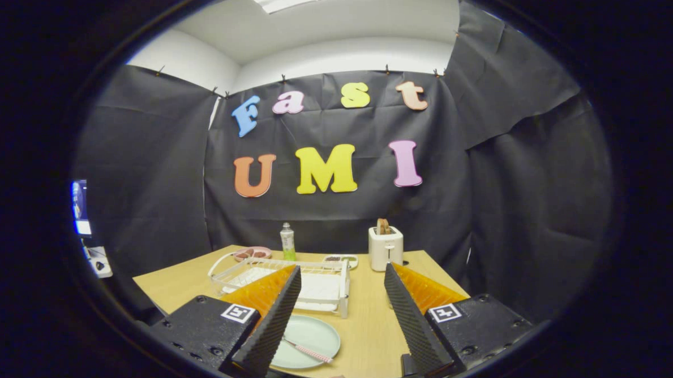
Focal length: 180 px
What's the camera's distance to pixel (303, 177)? 1.059 metres.
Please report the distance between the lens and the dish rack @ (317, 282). 0.533 metres.
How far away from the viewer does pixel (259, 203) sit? 1.070 metres.
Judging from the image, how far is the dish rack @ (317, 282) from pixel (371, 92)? 1.291 metres.
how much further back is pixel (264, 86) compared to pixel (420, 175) 0.222 metres.
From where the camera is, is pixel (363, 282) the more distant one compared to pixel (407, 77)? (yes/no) No.
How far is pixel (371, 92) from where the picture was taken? 1.081 metres.
